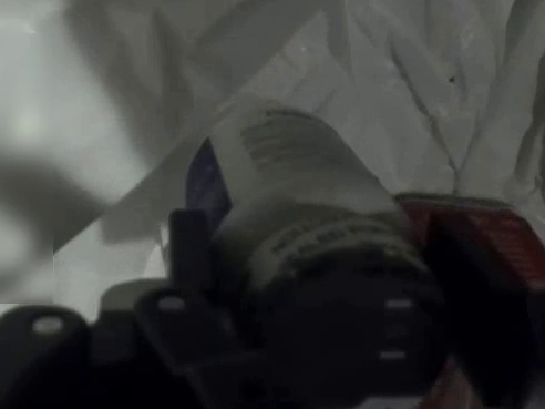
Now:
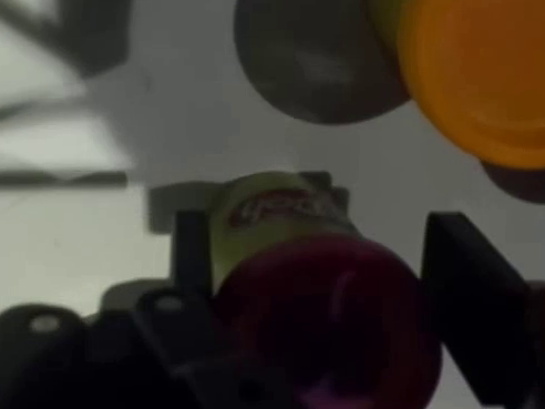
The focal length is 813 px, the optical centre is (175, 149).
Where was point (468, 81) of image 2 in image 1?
out of view
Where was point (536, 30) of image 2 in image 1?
out of view
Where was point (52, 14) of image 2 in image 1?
out of view
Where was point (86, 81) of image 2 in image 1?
out of view
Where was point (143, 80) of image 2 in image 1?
out of view
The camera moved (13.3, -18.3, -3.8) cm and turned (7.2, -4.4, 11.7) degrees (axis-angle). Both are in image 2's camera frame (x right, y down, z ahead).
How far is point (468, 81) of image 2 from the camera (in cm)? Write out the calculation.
In image 1: out of view, so can't triangulate
Depth by eye ~ 14.2 cm
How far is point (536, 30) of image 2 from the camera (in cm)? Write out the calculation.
In image 1: out of view, so can't triangulate
Depth by eye ~ 14.0 cm
